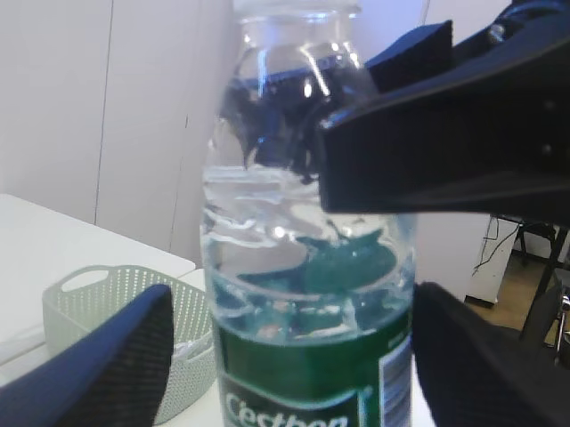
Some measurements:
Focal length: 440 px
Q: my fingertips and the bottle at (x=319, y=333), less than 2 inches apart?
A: yes
